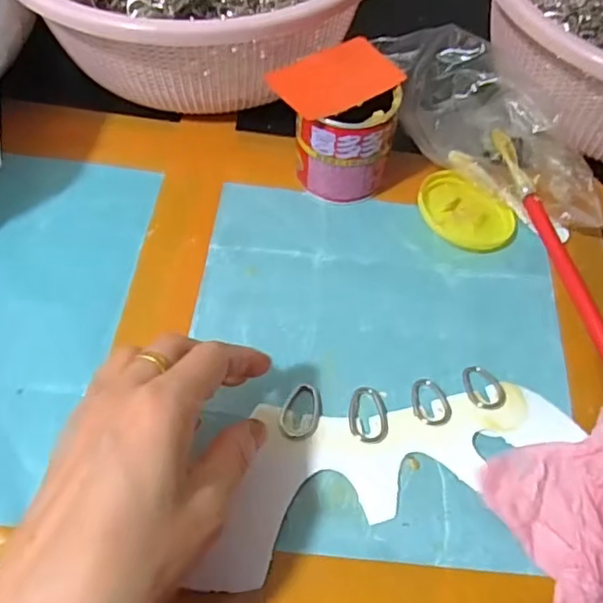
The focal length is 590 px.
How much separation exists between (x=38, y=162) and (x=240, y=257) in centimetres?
16.5

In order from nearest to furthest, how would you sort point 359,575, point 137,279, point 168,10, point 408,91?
point 359,575 → point 137,279 → point 408,91 → point 168,10

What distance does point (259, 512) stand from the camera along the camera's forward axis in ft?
0.95

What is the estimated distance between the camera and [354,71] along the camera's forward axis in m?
0.38

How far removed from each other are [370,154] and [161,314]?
6.49 inches

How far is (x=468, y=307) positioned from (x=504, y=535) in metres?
0.14

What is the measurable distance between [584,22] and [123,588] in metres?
0.54

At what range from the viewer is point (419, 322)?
1.179ft

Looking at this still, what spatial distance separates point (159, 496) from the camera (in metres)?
0.20

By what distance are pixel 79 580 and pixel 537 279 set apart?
308 millimetres

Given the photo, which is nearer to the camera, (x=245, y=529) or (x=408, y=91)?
(x=245, y=529)

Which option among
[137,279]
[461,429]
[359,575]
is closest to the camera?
[359,575]

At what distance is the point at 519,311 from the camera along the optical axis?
362 mm

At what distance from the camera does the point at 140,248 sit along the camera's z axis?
0.38m

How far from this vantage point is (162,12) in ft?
1.60

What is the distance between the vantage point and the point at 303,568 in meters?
0.28

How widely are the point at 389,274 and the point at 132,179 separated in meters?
0.19

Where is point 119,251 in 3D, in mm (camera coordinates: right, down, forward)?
(-117, -32, 380)

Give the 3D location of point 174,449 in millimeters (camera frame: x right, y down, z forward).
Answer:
(-46, 54, 213)

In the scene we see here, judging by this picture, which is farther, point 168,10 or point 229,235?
point 168,10

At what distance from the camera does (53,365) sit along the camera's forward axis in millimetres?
334

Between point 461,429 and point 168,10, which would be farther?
point 168,10

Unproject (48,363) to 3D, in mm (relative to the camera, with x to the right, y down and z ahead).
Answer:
(-144, 35, 334)
